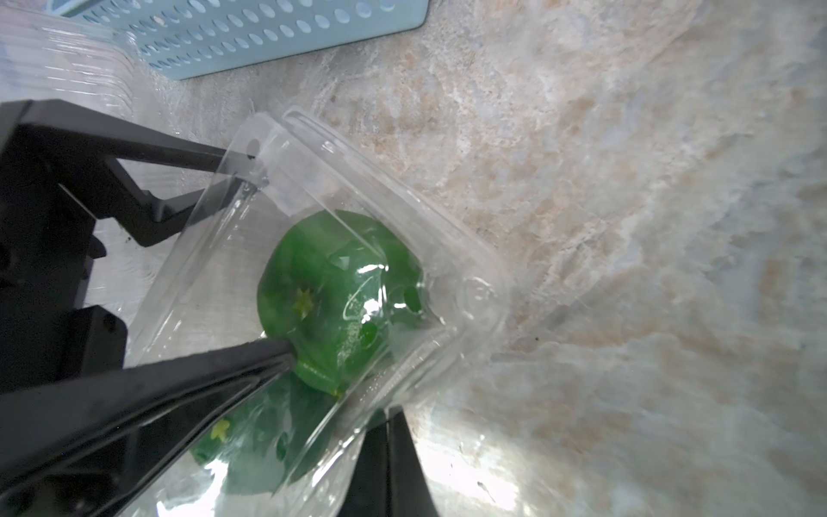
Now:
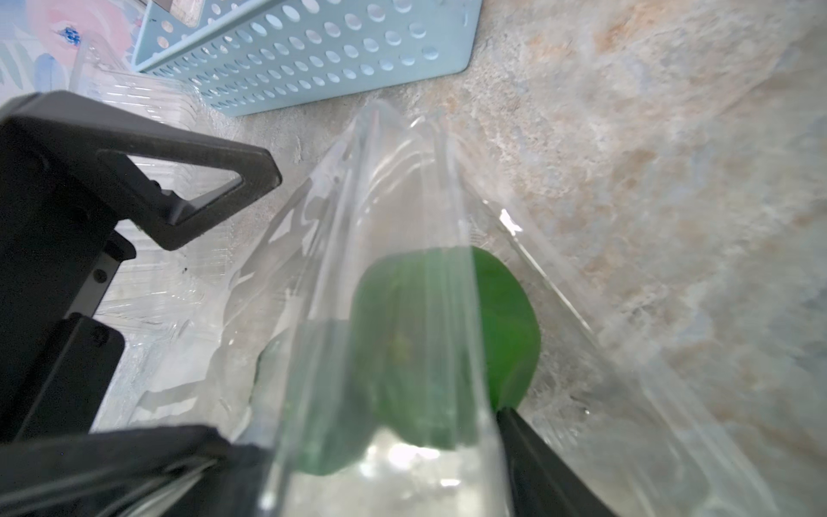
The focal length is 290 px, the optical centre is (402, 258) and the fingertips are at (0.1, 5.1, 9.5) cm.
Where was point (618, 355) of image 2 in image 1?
[565, 287]
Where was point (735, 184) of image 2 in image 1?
[659, 126]
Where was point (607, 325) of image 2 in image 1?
[555, 261]
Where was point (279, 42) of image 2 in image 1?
out of view
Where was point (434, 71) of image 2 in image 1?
[392, 26]
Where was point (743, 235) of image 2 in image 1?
[666, 171]
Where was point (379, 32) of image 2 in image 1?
out of view
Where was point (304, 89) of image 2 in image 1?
[256, 46]
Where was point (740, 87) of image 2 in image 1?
[664, 39]
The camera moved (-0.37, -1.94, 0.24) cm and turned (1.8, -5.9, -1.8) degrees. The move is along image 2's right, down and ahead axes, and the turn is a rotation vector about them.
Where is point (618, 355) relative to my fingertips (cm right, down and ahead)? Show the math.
Match in image 1: (565, 287)
Lens distortion: small, but non-square pixels can throw off triangulation
Estimated depth ≈ 12.6 cm
Right of the camera ≈ 9.4 cm
Down from the camera ≈ 3.9 cm
From the fingertips = (right, down, depth) - fingertips = (9.4, 3.9, 12.6) - (0.1, 5.1, 9.5) = (9.3, -1.2, 3.1) cm
Between the fingers? no
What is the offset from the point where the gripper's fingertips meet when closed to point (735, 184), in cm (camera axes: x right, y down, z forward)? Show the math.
Match in image 1: (659, 126)
Lens distortion: small, but non-square pixels can throw off triangulation
Estimated depth ≈ 11.5 cm
Right of the camera ≈ 13.2 cm
Down from the camera ≈ -2.7 cm
From the fingertips = (right, down, depth) - fingertips = (13.2, -2.7, 11.5) - (0.1, 5.1, 9.5) = (13.1, -7.8, 2.0) cm
Between the fingers? no
